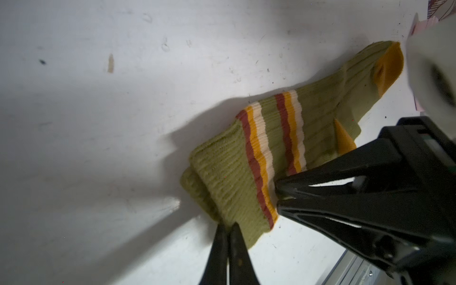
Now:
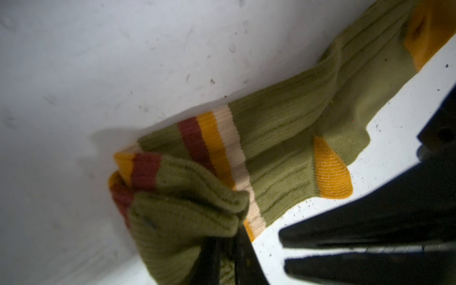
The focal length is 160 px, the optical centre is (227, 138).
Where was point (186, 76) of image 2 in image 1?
[256, 61]
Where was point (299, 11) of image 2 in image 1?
[314, 49]
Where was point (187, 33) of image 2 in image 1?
[261, 37]
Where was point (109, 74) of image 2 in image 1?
[220, 42]
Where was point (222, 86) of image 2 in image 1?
[272, 75]
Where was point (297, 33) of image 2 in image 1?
[312, 61]
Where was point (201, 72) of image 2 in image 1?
[264, 62]
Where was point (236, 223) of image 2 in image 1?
moved
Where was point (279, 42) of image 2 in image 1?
[303, 62]
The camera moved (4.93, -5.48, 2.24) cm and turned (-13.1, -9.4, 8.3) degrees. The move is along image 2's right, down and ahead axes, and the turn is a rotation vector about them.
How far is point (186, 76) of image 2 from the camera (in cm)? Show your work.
Same point in image 1: (256, 61)
Lens distortion: small
Without the rotation = (256, 61) rotated by (13.1, 9.4, -8.3) degrees = (274, -2)
Disparity in x = 274 − 186 = 88 px
Pixels from centre = 274 − 227 = 47 px
Depth = (focal length × move right − pixels from centre × move ahead) / disparity = (160 × 4.93 − 47 × 2.24) / 88 = (788.8 − 105.28) / 88 = 683.52 / 88 = 7.8 cm
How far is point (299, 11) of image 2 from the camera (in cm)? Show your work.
Same point in image 1: (314, 49)
Lens distortion: small, but non-square pixels can throw off triangulation
Depth by eye ≈ 9.5 cm
